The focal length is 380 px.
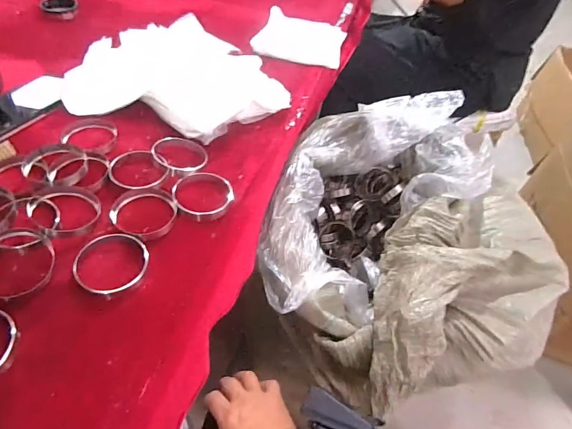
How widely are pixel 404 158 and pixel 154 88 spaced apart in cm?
45.6

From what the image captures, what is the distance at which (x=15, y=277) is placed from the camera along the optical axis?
0.352 m

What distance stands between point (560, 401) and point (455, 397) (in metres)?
0.306

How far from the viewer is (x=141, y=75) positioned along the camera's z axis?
57.6 cm

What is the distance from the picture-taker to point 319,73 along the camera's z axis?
705 millimetres

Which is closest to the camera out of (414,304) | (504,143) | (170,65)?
(414,304)

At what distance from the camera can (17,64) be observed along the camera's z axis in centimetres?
56.6

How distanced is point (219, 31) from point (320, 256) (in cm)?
51.9

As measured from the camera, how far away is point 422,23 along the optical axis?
115.2 centimetres

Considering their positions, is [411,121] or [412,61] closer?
[411,121]

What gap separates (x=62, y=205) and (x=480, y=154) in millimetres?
590

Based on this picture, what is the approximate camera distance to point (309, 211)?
1.902 ft

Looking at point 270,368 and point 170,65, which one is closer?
point 170,65

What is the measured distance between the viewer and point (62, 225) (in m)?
0.384

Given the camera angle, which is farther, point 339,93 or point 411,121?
point 339,93

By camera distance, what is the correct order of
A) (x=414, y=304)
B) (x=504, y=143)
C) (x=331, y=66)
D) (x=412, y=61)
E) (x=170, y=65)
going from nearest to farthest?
(x=414, y=304)
(x=170, y=65)
(x=331, y=66)
(x=412, y=61)
(x=504, y=143)

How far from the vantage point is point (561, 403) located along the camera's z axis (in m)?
1.140

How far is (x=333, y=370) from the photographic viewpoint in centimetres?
52.9

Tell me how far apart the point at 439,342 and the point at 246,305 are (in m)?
0.532

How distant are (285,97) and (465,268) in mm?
350

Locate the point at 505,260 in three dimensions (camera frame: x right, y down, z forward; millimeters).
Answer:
(302, 65, 553)

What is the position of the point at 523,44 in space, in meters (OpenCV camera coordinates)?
(0.628, -0.454, 1.067)

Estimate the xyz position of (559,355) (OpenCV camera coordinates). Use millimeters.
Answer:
(801, 415, 1191)
